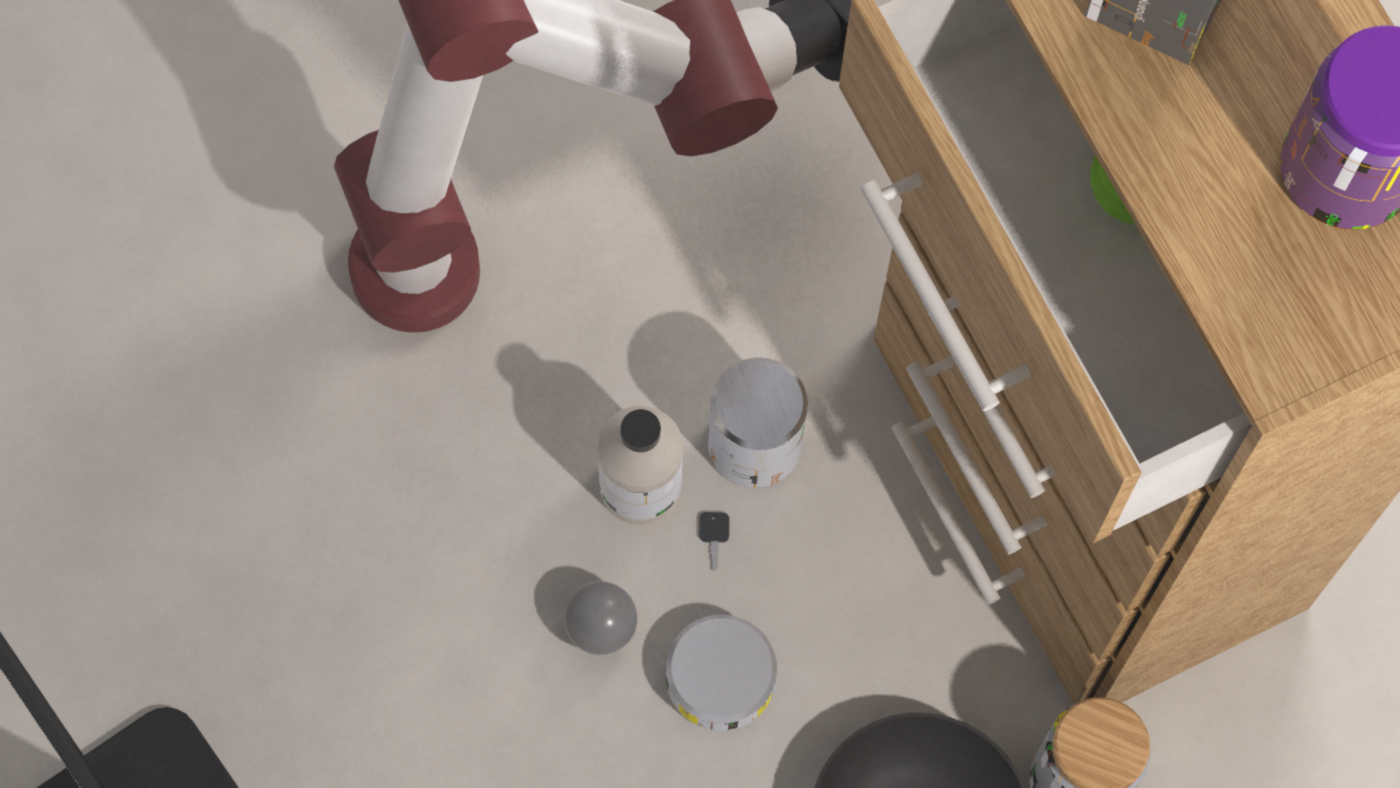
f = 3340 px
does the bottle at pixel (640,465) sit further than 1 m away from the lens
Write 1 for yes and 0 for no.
1

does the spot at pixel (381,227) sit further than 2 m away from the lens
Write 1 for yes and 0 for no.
1

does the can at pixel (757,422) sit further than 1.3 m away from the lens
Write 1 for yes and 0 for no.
1

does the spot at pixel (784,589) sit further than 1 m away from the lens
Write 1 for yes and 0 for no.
1

